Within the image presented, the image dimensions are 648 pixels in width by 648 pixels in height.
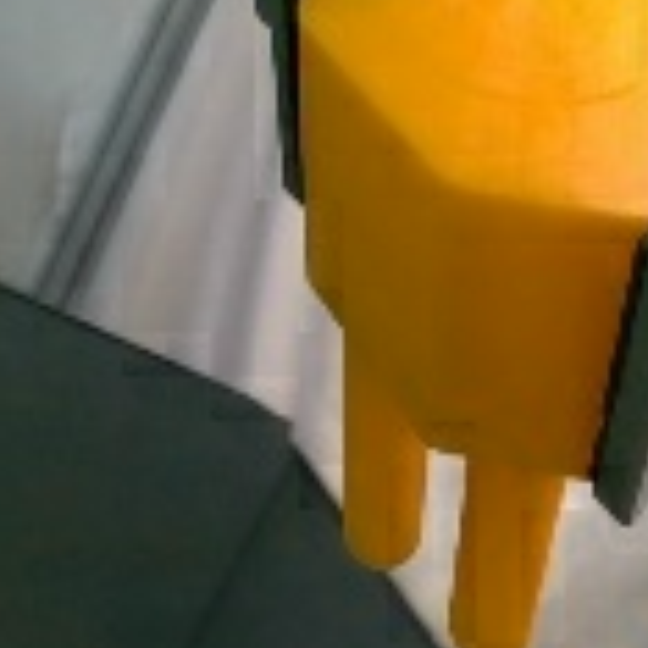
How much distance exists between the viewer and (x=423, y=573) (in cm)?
67.7

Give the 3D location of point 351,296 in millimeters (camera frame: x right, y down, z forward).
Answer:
(4, -3, 128)

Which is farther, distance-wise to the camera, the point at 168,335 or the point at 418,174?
the point at 168,335

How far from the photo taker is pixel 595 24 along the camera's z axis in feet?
0.421

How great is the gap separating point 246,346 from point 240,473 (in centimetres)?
24.5

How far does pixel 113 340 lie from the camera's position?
57.8 cm

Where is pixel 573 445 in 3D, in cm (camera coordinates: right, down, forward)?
(3.4, 1.3, 11.7)

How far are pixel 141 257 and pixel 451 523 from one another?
477 mm

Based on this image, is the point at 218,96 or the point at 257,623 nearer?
the point at 257,623

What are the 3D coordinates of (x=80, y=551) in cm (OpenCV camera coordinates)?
(-14.7, 10.4, 53.6)

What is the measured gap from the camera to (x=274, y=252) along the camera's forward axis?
35.08 inches

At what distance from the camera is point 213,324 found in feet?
3.023

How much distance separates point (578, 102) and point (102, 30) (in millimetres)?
1011

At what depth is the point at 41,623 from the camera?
51.0cm

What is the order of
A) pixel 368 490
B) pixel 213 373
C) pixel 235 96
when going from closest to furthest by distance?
1. pixel 368 490
2. pixel 213 373
3. pixel 235 96

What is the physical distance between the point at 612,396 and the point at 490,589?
0.063 m

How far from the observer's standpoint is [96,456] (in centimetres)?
55.4

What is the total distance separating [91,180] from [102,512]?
55.7 cm

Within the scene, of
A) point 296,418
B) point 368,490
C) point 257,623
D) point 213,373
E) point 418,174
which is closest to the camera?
point 418,174

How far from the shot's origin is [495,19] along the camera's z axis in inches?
5.00

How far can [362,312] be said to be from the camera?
4.99 inches

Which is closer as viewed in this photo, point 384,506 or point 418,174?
point 418,174

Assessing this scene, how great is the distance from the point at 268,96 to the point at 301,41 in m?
0.826
